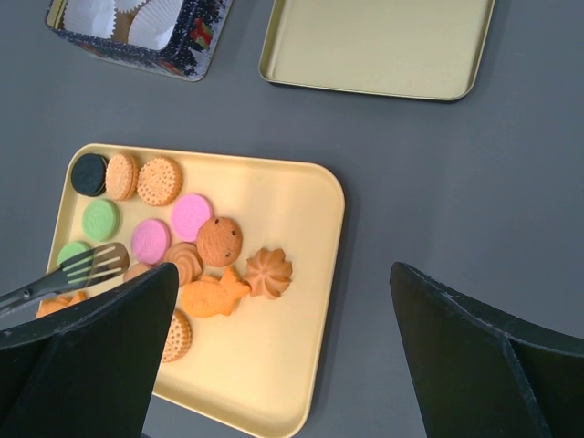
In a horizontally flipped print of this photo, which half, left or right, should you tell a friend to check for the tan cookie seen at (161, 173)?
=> Right.
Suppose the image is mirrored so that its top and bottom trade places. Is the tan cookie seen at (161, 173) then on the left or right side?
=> Left.
